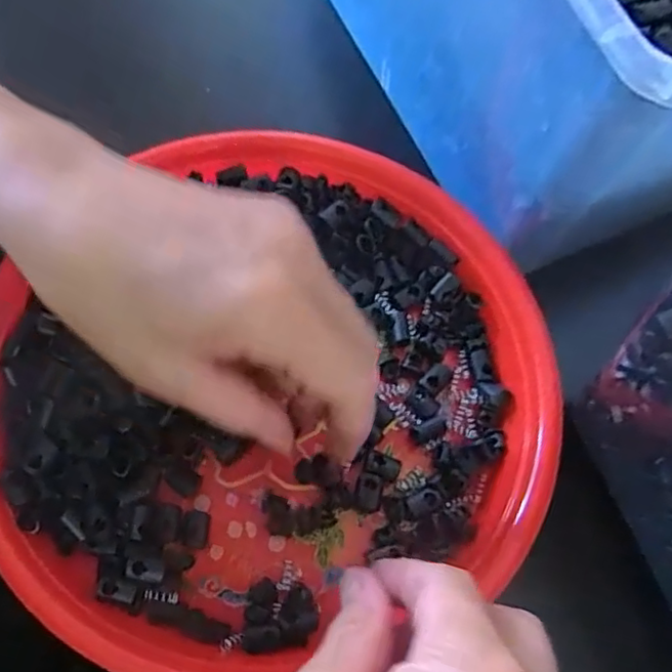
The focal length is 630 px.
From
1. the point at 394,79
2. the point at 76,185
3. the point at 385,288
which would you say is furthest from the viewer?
the point at 394,79

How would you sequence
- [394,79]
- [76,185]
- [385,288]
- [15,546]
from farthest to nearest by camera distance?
[394,79], [385,288], [15,546], [76,185]

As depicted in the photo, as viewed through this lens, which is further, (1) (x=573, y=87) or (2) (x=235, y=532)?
(2) (x=235, y=532)

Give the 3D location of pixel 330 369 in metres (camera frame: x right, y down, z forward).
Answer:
(-0.003, 0.012, 0.204)

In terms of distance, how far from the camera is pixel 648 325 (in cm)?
21.3

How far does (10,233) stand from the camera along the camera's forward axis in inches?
7.73

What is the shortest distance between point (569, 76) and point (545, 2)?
22 mm

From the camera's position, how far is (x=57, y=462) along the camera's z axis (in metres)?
0.24

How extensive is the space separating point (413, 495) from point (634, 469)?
8.4 centimetres

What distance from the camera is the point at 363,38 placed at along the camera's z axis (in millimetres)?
366

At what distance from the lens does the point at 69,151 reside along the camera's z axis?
20.5 centimetres

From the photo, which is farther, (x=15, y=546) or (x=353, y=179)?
(x=353, y=179)

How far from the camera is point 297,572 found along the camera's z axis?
0.24 metres

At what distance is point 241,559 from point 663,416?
164mm

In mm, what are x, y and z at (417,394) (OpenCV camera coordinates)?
(35, 28, 280)

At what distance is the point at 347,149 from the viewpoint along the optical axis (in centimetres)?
31.0

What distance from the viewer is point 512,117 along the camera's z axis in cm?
26.6

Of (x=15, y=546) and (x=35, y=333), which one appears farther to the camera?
(x=35, y=333)

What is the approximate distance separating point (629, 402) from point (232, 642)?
0.17 metres

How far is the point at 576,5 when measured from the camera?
19.5 cm

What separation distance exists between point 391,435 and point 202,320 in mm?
123

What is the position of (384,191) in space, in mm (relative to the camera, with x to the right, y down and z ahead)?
(21, -64, 310)
